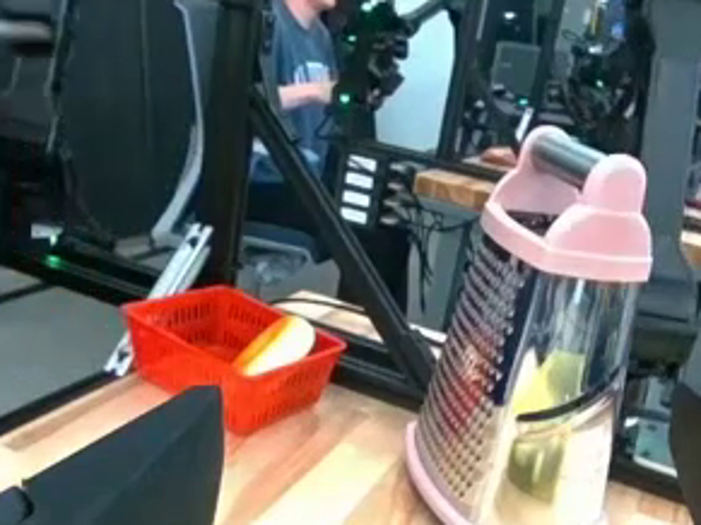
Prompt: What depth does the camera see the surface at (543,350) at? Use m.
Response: Roughly 0.456 metres

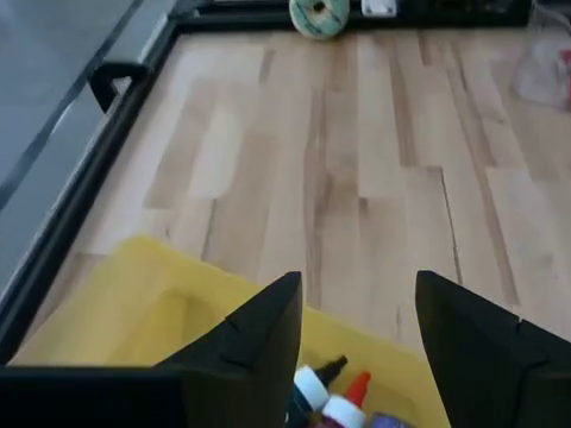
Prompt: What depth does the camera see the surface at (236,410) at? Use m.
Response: Roughly 0.051 metres

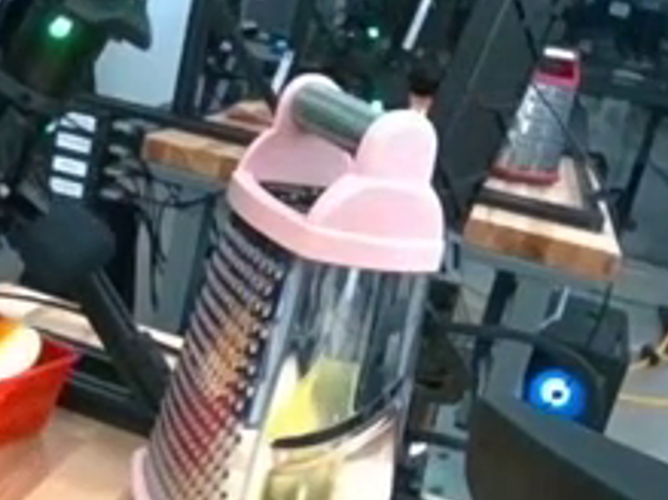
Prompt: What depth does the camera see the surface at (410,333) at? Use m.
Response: Roughly 0.493 metres

